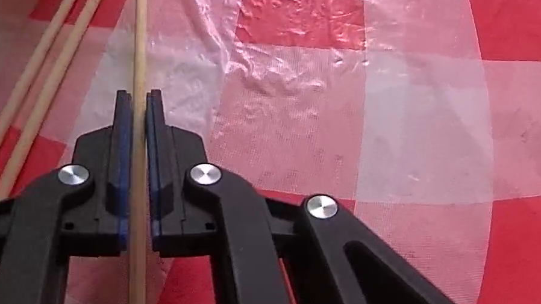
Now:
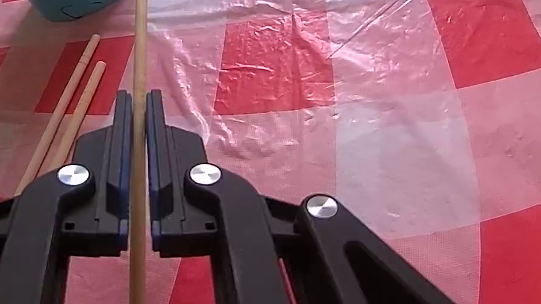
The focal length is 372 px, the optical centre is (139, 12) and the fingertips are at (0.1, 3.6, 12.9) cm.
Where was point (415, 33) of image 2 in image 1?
out of view
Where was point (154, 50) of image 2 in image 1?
out of view
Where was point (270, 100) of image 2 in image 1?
[297, 34]
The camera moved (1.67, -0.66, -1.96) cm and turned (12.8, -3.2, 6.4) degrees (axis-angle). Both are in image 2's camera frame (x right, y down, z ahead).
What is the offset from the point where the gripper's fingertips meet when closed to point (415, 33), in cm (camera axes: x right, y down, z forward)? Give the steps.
Same point in image 1: out of view, so can't triangulate
Depth ~ 13.4 cm
Right of the camera ~ 12.5 cm
Down from the camera ~ 0.9 cm
From the fingertips = (right, down, depth) - fingertips = (12.5, 0.9, 13.4) - (0.1, 3.6, 12.9) = (12.4, -2.7, 0.5) cm
If I closed now, would that point be between the fingertips? no
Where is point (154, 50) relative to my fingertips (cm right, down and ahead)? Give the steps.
Same point in image 1: out of view, so can't triangulate
Depth ~ 20.6 cm
Right of the camera = (x - centre x) * depth / focal length = (154 - 139) * 20.6 / 372 = 0.8 cm
Down from the camera = (y - centre y) * depth / focal length = (50 - 12) * 20.6 / 372 = 2.1 cm
From the fingertips = (right, down, depth) - fingertips = (0.8, 2.1, 20.6) - (0.1, 3.6, 12.9) = (0.7, -1.5, 7.7) cm
If I closed now, would that point be between the fingertips? no
